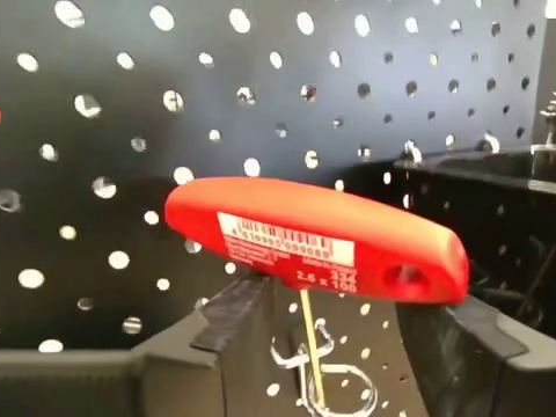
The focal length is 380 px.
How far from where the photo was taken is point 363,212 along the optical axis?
0.077 metres

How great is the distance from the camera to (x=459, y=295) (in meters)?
0.073

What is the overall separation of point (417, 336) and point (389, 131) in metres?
0.133

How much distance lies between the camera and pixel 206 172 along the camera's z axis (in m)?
0.152

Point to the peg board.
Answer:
[101, 138]

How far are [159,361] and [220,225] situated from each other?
2.07 inches

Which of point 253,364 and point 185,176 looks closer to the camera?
point 253,364

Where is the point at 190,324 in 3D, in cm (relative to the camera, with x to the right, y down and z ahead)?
(-1.6, 2.1, 6.7)

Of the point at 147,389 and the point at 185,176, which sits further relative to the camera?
the point at 185,176

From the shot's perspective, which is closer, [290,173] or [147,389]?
[147,389]

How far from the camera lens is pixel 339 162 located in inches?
7.25

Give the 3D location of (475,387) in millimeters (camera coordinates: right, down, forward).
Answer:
(35, 31, 63)

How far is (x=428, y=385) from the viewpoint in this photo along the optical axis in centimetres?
8.1

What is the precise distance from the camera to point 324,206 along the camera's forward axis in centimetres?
7.9

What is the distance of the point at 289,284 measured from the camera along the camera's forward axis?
0.090 m

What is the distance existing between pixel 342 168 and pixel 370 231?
0.373 feet

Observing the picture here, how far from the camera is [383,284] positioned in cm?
7.9

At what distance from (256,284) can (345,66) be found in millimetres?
126
